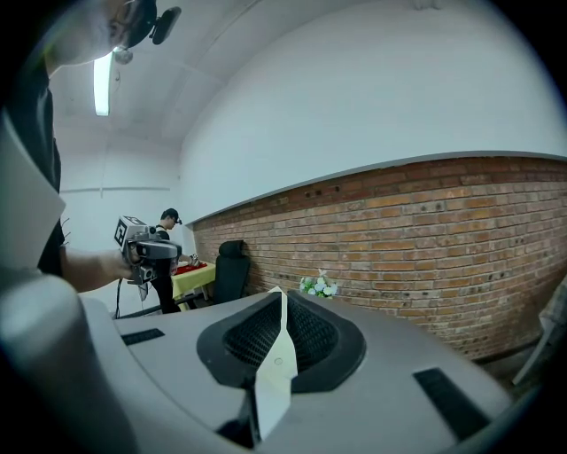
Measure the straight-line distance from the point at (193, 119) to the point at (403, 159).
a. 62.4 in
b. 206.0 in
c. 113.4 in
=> c
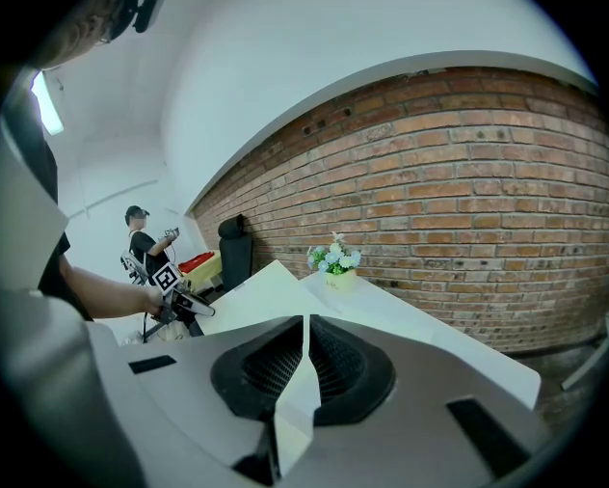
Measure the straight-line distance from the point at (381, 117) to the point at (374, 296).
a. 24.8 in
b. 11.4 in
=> a
